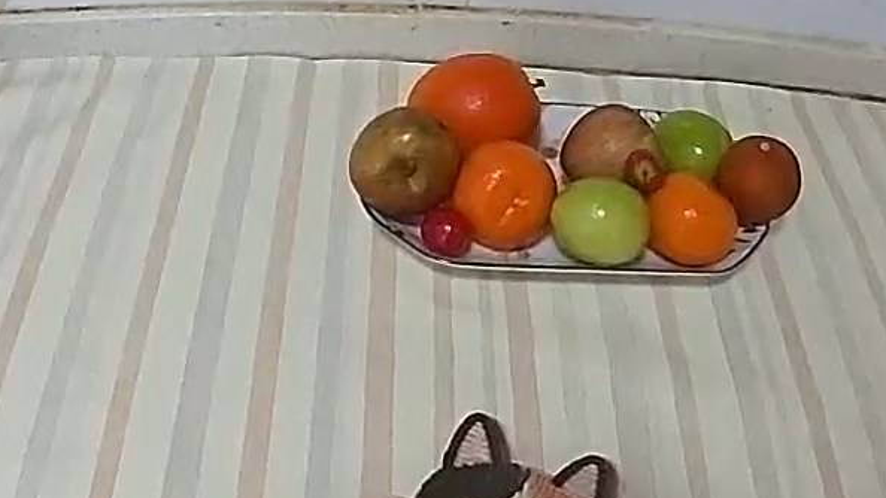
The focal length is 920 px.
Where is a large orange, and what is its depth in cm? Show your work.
Position in the image: (473, 100)
Opposite edges: (414, 108), (536, 94)
Apparent size = √((536 − 414)² + (108 − 94)²) = 123 px
Actual size ≈ 7.8 cm
Distance = focal length × actual size / apparent size = 920 × 7.8 / 123 = 58.3 cm
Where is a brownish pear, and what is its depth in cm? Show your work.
Position in the image: (404, 160)
Opposite edges: (358, 194), (450, 132)
Apparent size = √((450 − 358)² + (194 − 132)²) = 111 px
Actual size ≈ 6.5 cm
Distance = focal length × actual size / apparent size = 920 × 6.5 / 111 = 53.9 cm
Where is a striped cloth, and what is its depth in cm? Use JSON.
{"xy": [178, 322], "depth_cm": 53.3}
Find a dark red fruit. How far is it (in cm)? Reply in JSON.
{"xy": [759, 176], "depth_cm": 52.2}
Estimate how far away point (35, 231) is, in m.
0.583
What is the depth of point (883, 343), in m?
0.519
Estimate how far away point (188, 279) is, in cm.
55.5
